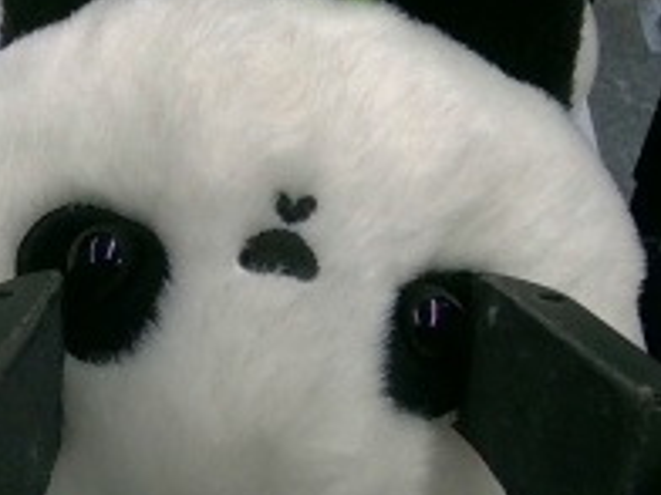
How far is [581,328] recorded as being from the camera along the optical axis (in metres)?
0.084

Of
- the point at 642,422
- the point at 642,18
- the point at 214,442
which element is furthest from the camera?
the point at 642,18

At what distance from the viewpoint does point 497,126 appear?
0.336 ft

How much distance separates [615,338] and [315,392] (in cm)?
3.5

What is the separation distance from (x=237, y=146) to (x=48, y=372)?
3.7cm

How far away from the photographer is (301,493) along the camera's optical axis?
9.3 cm

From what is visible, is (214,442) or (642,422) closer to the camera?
(642,422)

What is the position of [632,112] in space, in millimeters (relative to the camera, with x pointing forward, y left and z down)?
(1309, -484, -219)

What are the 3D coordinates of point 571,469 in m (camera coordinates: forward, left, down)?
(0.078, -0.024, 0.022)

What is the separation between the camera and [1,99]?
0.099 metres

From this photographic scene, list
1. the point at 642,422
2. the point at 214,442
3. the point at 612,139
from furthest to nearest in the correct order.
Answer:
the point at 612,139 → the point at 214,442 → the point at 642,422

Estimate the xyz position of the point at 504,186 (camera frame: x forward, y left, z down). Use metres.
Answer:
(0.103, -0.022, -0.008)

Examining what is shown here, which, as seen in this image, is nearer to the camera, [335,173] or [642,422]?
[642,422]

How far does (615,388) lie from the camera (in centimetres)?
7.3

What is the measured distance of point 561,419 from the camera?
8.0 centimetres

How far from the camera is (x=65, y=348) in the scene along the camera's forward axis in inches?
3.72

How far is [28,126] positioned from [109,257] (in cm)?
2.2

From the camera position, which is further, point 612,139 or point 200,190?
point 612,139

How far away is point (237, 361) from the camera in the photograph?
93 mm

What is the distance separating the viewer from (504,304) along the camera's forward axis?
92 mm

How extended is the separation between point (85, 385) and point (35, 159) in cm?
3.2
